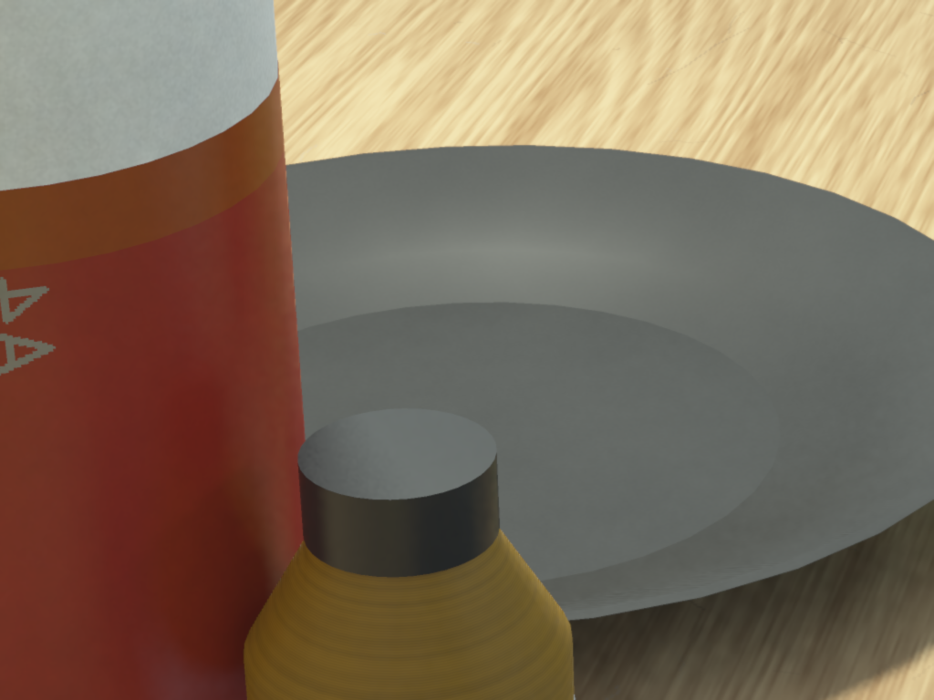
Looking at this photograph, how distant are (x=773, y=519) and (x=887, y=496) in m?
0.028

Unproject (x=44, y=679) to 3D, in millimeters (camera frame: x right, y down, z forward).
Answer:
(-65, 50, 481)

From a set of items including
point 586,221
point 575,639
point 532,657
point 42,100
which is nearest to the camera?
point 42,100

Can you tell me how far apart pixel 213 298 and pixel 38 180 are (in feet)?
0.121

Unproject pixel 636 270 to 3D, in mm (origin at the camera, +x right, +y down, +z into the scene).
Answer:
(42, -20, 773)

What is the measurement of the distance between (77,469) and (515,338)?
29.3 cm

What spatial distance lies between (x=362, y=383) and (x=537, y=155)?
101 millimetres

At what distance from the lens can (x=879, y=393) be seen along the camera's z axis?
69.9cm

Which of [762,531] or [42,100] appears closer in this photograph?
[42,100]

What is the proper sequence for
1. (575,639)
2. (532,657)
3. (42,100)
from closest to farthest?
(42,100) → (532,657) → (575,639)

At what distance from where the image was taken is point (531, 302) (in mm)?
770

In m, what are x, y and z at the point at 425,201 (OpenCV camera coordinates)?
(-0.011, -0.038, 0.796)

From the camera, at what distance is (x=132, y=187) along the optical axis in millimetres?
455

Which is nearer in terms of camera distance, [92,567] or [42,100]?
[42,100]

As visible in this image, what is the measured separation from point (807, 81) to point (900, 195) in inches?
3.53

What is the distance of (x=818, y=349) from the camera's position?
72.7cm

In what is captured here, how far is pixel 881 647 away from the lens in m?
0.623

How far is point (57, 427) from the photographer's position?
0.464m

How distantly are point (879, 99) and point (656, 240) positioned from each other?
14.5cm

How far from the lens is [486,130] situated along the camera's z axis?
88.7 cm

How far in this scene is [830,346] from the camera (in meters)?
0.727

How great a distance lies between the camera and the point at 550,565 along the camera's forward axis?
2.135ft

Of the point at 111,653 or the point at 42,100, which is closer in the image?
the point at 42,100
